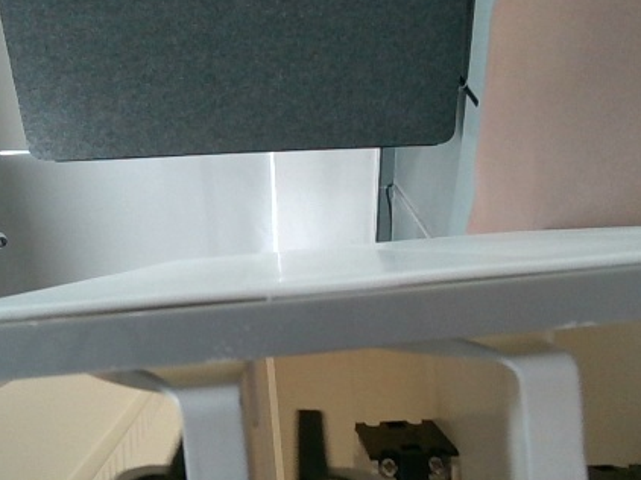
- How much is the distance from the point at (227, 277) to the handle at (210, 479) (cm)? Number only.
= 4.0
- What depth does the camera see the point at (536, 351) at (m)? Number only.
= 0.120
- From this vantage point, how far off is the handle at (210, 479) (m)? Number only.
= 0.110
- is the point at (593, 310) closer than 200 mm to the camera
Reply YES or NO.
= YES.
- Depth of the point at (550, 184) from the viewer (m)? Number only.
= 0.447
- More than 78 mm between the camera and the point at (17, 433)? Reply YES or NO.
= YES.
